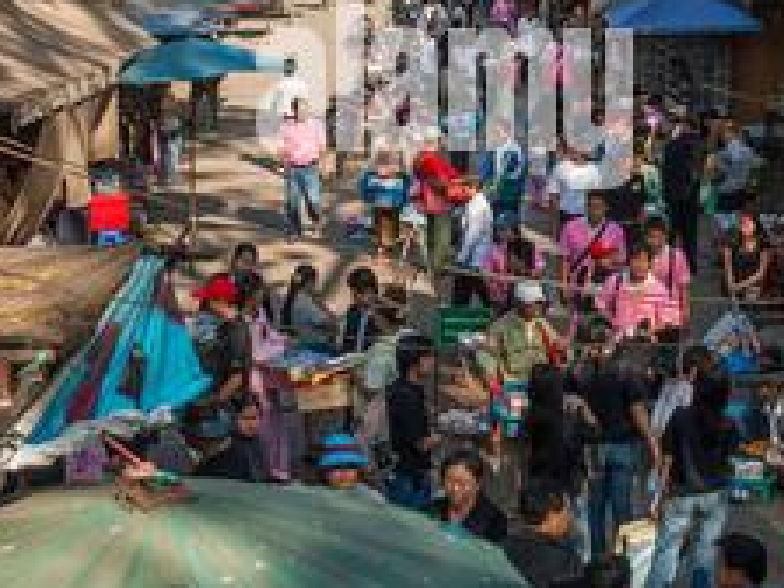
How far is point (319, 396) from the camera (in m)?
10.24
